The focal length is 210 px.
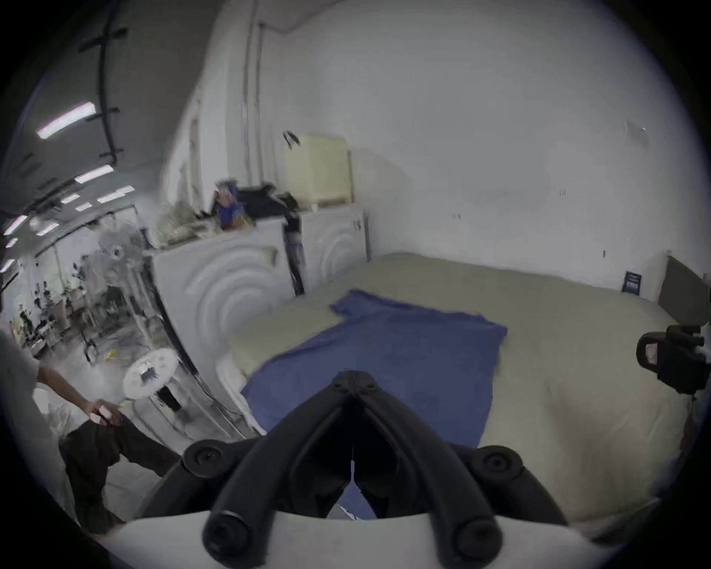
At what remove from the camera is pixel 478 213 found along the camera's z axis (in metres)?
0.99

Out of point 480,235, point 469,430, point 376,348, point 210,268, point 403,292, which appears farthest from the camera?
point 480,235

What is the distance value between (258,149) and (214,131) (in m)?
0.43

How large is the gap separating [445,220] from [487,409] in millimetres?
1047

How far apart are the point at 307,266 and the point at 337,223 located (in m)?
0.31

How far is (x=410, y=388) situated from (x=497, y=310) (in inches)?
17.46

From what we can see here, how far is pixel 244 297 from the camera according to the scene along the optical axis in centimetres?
75.2

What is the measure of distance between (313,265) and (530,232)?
1159 millimetres

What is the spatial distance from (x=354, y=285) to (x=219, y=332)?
572 mm

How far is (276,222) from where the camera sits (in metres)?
0.82

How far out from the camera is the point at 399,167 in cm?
114.1

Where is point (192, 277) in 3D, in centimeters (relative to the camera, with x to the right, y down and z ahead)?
(-55.0, -2.7, 57.0)

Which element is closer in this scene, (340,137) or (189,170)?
(340,137)

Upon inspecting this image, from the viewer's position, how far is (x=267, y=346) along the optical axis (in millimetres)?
560

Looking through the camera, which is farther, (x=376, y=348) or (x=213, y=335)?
(x=213, y=335)

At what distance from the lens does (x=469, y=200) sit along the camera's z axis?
988 millimetres

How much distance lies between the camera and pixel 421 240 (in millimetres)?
1251

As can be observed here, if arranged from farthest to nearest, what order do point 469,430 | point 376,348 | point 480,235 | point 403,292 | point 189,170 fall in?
point 189,170, point 480,235, point 403,292, point 376,348, point 469,430

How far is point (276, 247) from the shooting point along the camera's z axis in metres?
0.84

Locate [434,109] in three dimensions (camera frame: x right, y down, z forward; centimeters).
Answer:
(44.4, -99.3, 86.1)

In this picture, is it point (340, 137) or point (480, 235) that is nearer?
point (480, 235)

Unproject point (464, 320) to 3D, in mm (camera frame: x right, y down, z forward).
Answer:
(320, 105, 564)

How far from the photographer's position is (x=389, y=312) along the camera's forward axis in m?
0.65
